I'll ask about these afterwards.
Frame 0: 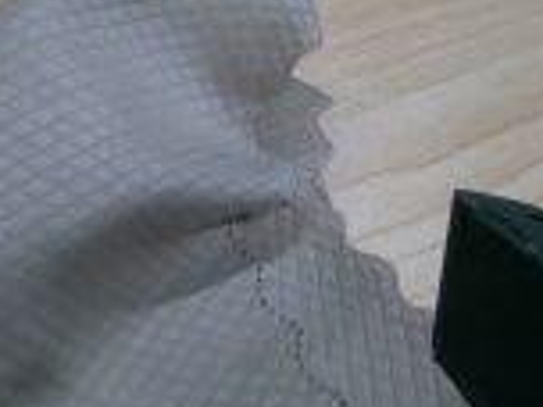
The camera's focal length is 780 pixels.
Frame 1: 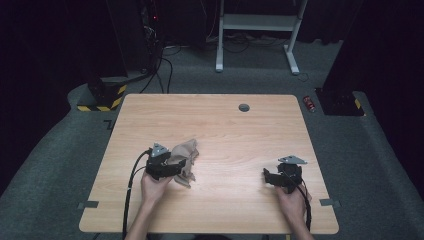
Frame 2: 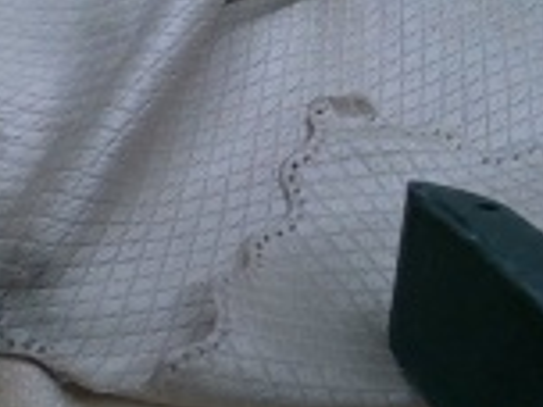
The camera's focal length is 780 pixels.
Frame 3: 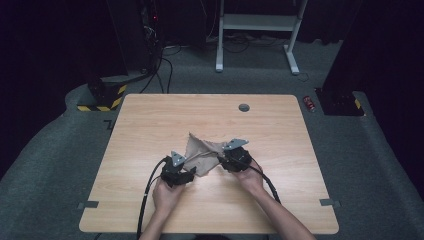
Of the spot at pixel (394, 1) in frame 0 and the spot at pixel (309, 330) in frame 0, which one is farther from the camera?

spot at pixel (394, 1) in frame 0

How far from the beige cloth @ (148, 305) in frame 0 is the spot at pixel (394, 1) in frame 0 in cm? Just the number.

13.2

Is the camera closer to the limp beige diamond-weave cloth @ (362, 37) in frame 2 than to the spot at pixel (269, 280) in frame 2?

Nope.

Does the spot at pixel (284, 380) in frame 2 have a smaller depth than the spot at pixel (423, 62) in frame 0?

Yep.

